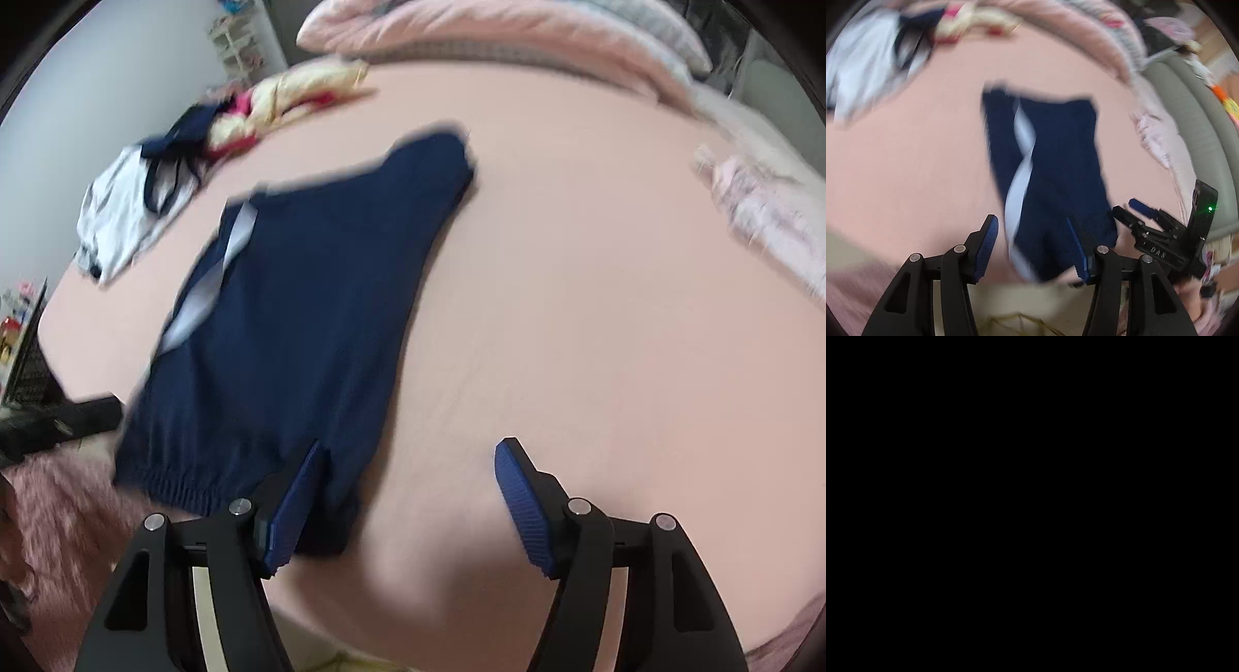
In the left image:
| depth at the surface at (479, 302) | 196mm. |
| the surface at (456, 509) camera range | 143mm. |
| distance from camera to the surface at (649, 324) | 173mm. |
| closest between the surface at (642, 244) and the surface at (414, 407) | The surface at (414, 407). |
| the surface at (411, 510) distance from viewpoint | 146mm. |
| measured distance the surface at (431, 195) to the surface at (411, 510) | 212mm. |
